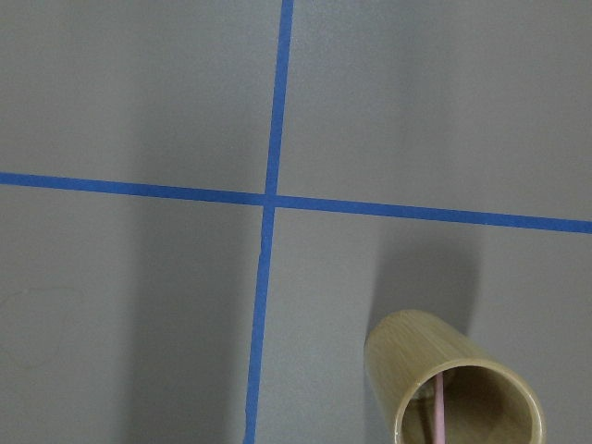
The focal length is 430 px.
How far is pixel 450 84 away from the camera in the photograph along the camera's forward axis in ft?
1.17

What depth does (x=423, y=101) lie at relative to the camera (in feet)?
1.17

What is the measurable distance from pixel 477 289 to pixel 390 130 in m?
0.15

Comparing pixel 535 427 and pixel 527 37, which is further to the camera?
pixel 527 37

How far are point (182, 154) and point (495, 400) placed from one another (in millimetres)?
297

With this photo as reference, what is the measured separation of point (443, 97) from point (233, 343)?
27.2 cm

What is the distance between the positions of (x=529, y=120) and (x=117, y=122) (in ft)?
1.14

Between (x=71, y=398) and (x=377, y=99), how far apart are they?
0.37 metres

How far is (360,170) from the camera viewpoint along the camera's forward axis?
0.36 meters

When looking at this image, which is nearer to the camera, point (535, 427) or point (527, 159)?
point (535, 427)

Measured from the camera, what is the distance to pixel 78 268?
14.42 inches

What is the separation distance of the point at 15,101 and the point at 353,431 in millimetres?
403

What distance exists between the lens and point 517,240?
357mm

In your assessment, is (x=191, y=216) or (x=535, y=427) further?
(x=191, y=216)

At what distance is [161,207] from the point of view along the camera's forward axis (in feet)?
1.19

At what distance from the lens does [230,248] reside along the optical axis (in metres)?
0.36

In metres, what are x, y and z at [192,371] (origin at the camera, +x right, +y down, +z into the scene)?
(-0.089, 0.129, 0.366)

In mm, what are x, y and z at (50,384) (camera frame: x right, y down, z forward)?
(-214, 142, 369)

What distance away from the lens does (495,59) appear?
35.5 cm

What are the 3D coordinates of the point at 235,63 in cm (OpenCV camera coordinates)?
(-5.2, -13.2, 35.9)

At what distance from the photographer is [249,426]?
1.200ft
